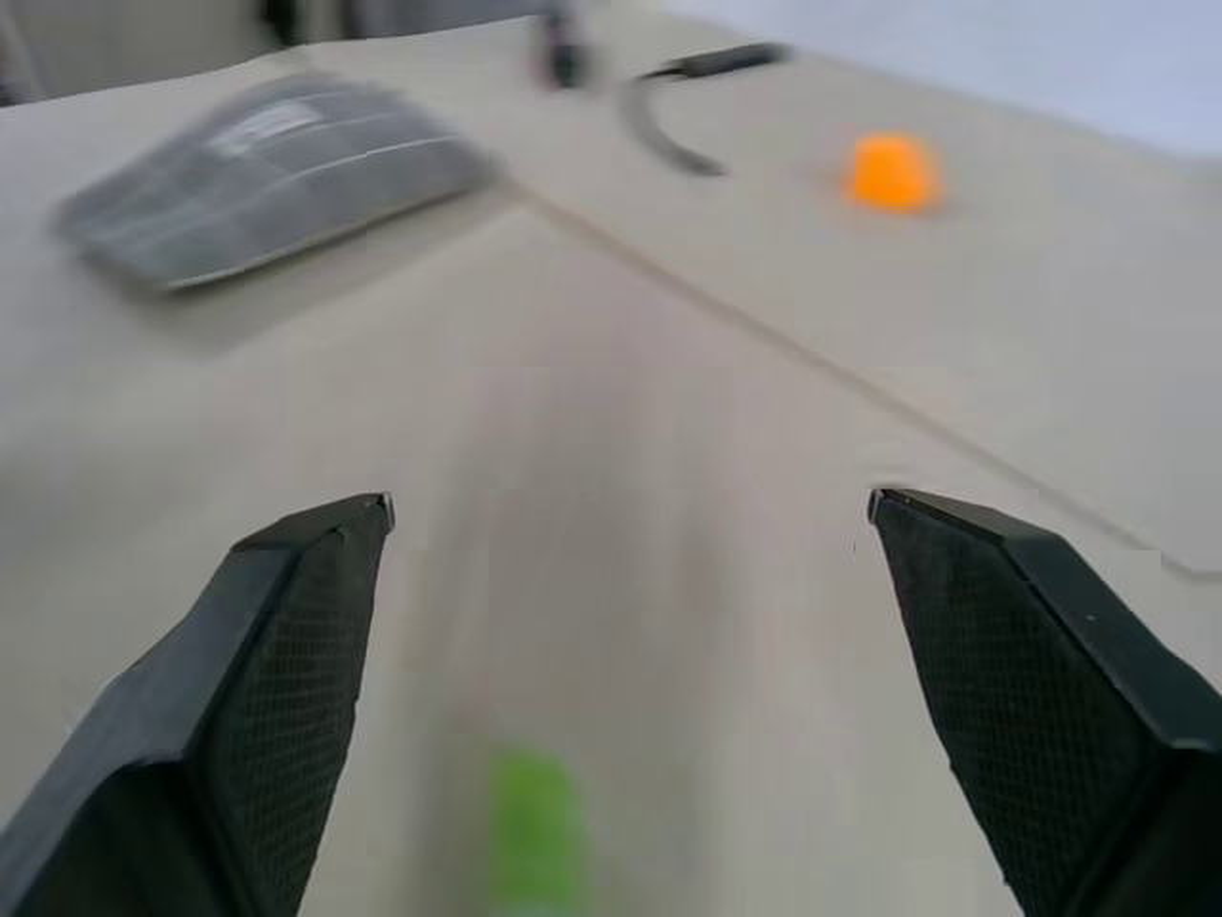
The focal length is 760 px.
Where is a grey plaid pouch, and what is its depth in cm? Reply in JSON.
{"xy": [312, 157], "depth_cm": 34.0}
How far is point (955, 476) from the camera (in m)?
0.247
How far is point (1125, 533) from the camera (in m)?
0.229
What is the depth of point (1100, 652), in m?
0.062
